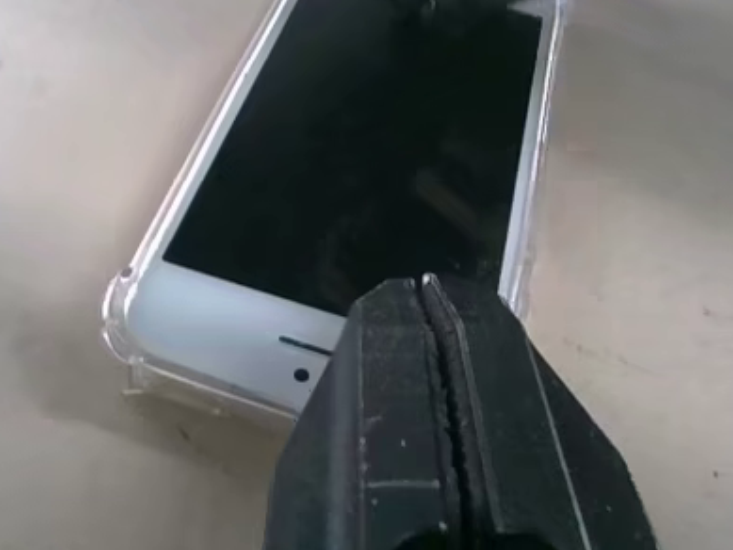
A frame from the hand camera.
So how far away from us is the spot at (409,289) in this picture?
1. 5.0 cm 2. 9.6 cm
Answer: 2.
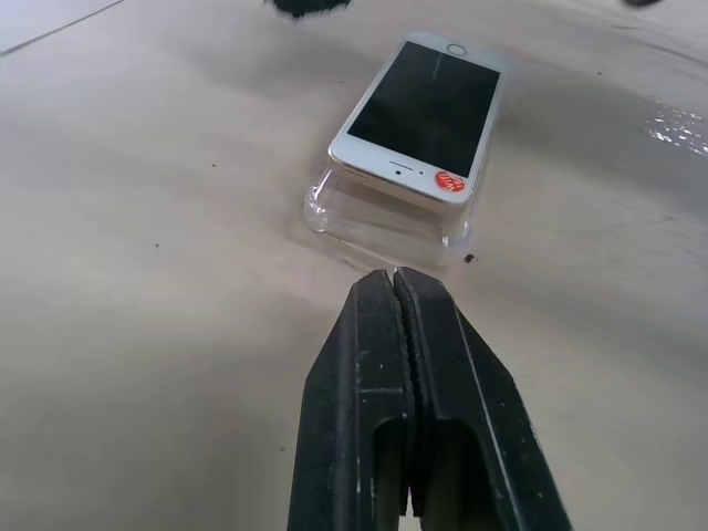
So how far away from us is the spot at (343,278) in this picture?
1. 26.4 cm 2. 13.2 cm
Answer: 2.
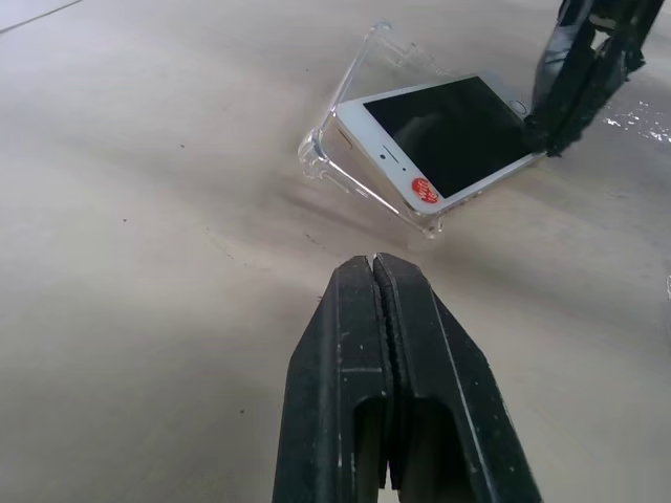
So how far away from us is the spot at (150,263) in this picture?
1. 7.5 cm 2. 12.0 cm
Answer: 2.
